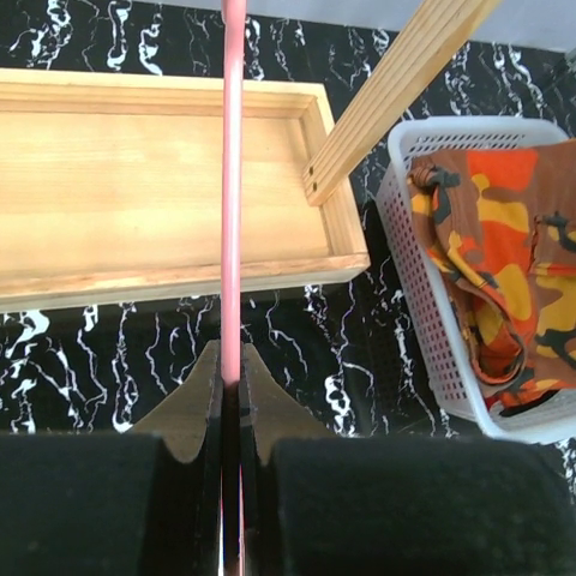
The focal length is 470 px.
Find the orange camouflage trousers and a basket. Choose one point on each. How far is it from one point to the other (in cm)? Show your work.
Orange camouflage trousers: pixel (513, 222), depth ≈ 47.1 cm
Basket: pixel (574, 413), depth ≈ 45.9 cm
Gap across the image ≈ 19.9 cm
Depth gap = 47.1 − 45.9 = 1.2 cm
Distance = √(gap across the image² + depth gap²) = √(19.9² + 1.2²) = 19.9 cm
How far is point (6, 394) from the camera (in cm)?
41.8
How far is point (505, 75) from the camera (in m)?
0.74
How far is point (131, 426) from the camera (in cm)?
8.3
